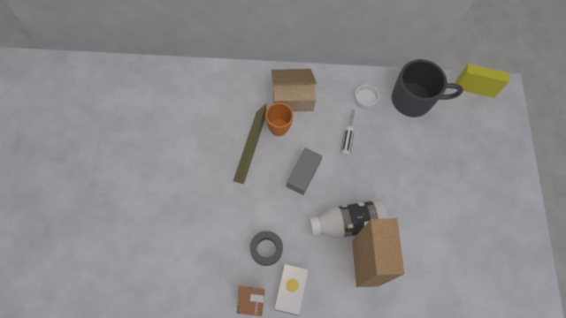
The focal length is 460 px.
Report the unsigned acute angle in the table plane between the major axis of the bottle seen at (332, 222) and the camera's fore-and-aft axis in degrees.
75
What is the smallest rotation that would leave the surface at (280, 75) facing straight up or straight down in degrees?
42
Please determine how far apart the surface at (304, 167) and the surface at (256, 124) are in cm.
12
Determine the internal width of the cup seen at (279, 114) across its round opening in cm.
4
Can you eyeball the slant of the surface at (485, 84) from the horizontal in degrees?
90
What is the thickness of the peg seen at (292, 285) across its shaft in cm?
2
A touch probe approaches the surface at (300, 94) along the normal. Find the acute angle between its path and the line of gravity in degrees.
0
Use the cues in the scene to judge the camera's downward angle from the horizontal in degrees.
68
